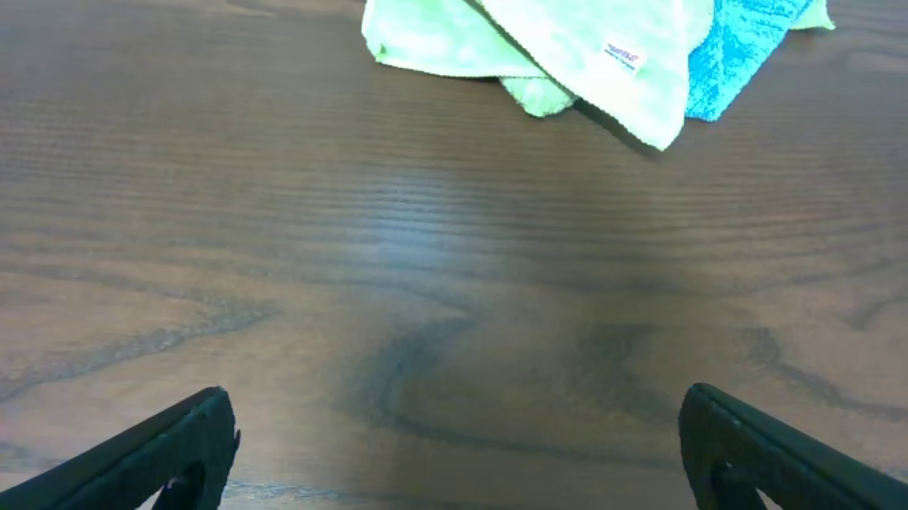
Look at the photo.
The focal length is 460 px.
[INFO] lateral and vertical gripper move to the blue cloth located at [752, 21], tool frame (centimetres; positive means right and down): 17.4, -8.3
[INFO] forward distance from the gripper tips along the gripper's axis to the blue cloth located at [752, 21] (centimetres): 22.5
